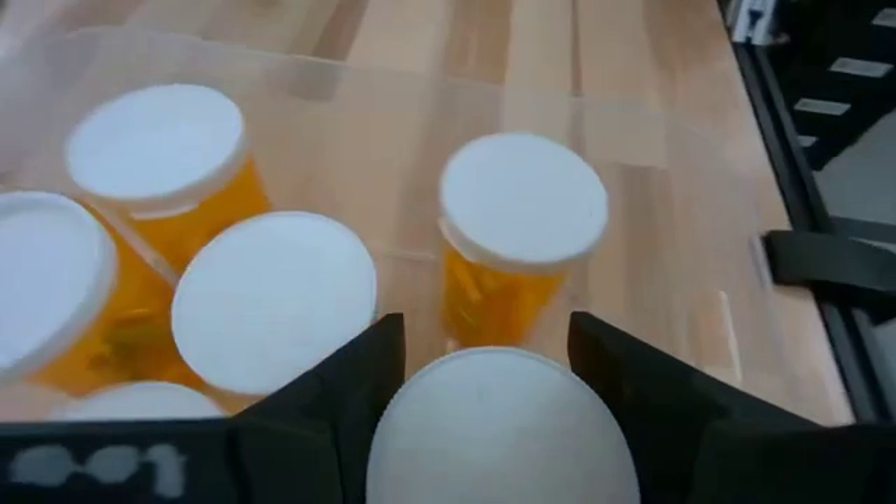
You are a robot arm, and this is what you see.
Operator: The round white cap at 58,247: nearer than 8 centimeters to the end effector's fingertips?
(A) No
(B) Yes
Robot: (A)
